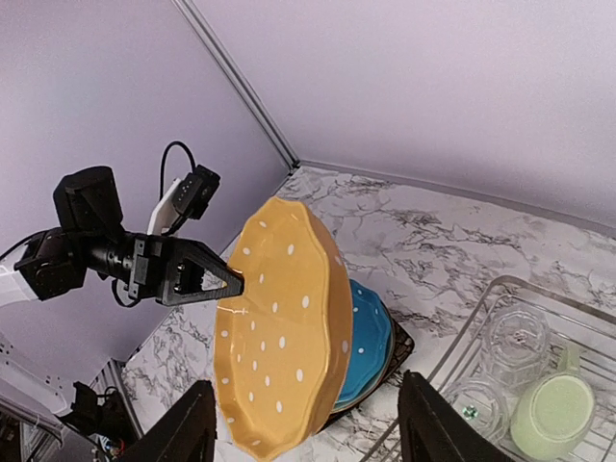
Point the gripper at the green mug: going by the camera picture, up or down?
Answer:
down
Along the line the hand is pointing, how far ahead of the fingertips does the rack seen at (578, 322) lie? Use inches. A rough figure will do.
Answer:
6
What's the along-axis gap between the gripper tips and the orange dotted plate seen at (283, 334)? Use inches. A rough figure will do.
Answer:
4
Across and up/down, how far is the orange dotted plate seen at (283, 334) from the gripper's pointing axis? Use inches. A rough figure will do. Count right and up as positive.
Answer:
(-1, -3)
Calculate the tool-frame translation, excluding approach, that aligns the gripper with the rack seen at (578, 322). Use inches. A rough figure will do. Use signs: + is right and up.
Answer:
(+14, -6)
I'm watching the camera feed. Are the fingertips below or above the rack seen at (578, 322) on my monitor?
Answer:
below
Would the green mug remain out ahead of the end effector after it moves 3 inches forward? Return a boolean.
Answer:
false
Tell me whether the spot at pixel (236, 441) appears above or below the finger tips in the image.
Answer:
below
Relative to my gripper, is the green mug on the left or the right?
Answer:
right
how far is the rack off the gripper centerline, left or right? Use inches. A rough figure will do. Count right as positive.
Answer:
+14
